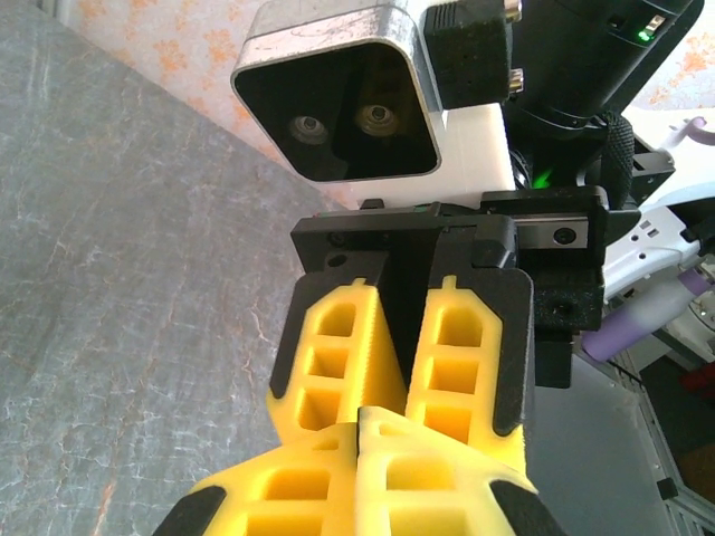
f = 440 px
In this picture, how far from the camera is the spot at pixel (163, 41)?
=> 704 millimeters.
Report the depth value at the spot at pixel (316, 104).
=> 103 millimeters.
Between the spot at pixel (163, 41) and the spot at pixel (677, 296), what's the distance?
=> 997 millimeters.
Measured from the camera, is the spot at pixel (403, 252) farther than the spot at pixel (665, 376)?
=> No.
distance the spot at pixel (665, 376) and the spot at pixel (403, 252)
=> 3758 millimeters.
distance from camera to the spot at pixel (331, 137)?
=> 113 millimeters.
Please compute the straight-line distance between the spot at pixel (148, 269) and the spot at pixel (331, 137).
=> 415 millimeters.
